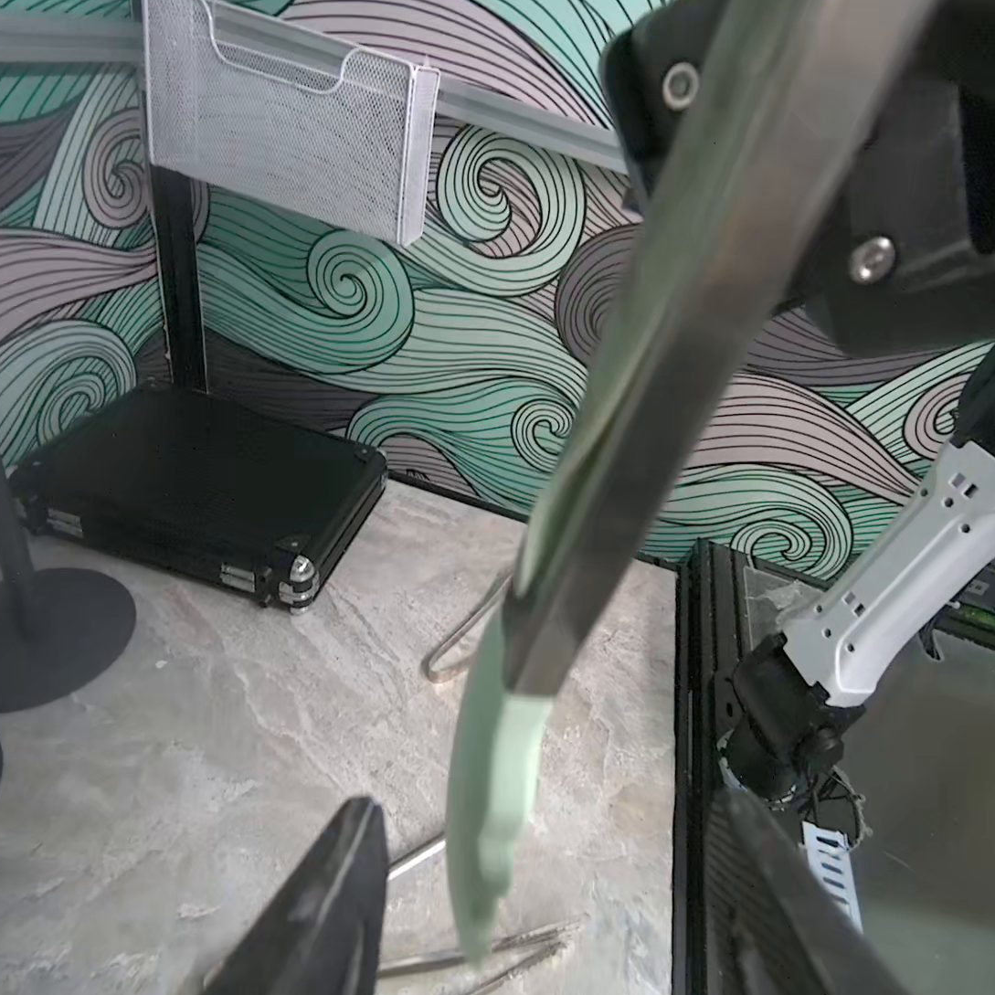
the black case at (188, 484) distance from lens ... 60.7cm
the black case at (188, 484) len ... 30.4cm
